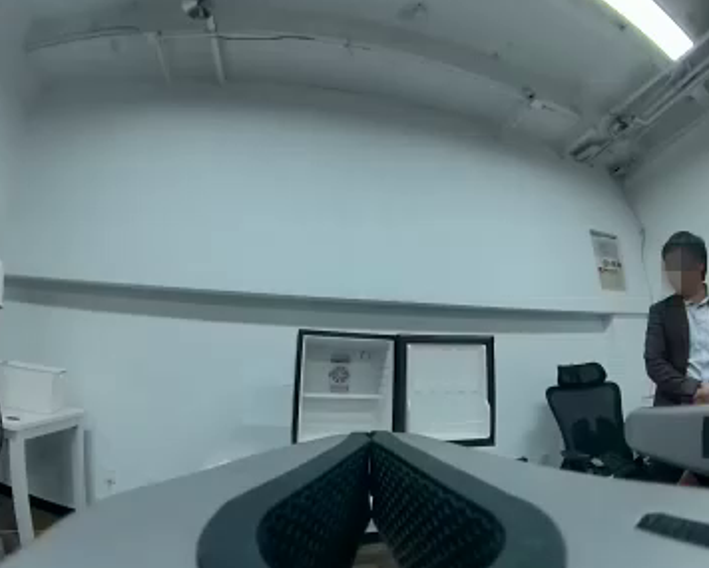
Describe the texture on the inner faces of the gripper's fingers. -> A grid of small raised bumps
Which is at less depth: pixel x=552, y=142 or pixel x=393, y=216? -> pixel x=393, y=216
In terms of distance from the camera, does pixel x=572, y=274 exceed the fridge at pixel x=391, y=389? Reply YES or NO. -> YES
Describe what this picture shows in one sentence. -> A wide-angle view over a gripper's dark fingertips shows a white-walled room with an open, mostly empty small fridge, an office chair, a white table on the left and a person in a dark jacket on the right.
Tell me which of pixel x=144, y=353 and pixel x=644, y=272 sits nearer to the lens. -> pixel x=144, y=353
Depth reading at pixel x=518, y=136? -> 2.33 metres
